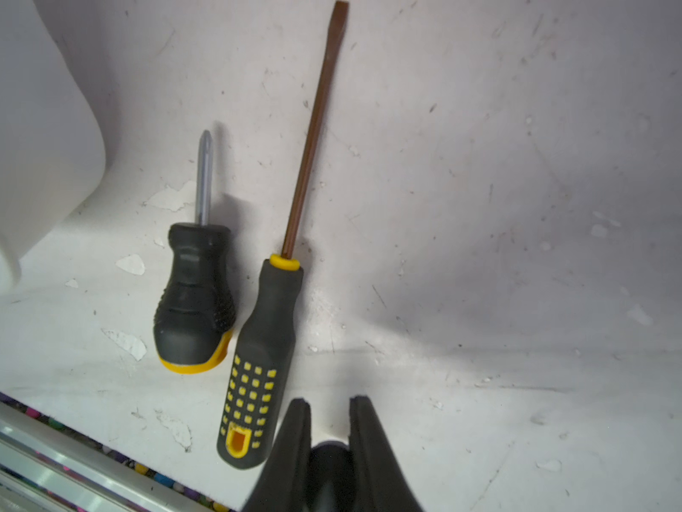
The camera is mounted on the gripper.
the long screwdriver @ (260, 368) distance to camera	0.119 metres
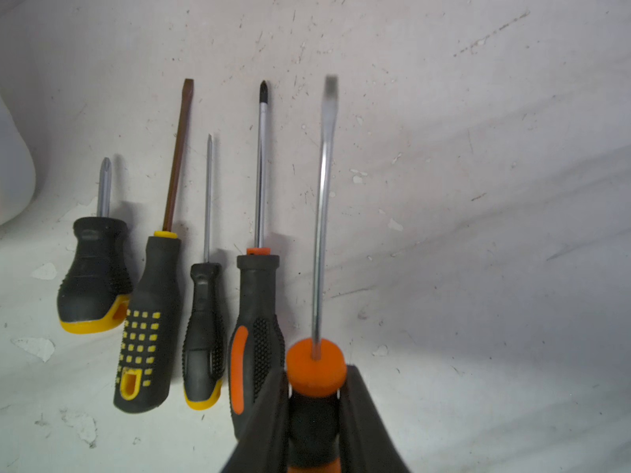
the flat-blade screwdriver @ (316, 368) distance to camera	0.082 metres
